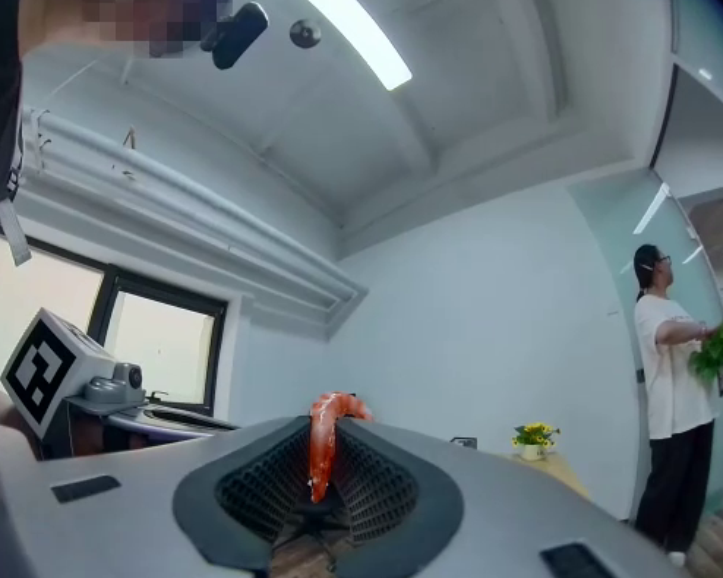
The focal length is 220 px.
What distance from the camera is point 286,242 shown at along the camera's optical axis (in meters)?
1.45

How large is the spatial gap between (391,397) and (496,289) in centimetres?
114.8

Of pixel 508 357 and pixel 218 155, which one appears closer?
pixel 508 357

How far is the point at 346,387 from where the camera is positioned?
1924 mm

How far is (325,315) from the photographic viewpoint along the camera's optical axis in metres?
2.33

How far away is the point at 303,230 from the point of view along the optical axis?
2.31 m

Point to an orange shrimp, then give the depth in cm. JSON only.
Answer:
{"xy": [322, 444], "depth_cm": 9.1}

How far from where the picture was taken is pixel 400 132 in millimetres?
1946

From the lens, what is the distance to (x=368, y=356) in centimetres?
191.7

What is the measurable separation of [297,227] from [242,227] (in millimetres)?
941

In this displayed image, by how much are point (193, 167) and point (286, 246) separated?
1.14 m

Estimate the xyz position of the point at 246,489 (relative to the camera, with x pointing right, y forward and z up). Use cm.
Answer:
(-3.6, 4.9, -6.6)

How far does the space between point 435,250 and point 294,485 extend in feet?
6.54

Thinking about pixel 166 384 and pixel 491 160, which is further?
pixel 491 160

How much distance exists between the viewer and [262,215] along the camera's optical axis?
1.92 m

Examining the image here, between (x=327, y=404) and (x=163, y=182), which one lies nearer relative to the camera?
(x=327, y=404)

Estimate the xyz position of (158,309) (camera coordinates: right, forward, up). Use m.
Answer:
(-1.471, 1.214, -0.113)

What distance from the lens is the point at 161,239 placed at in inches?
44.81
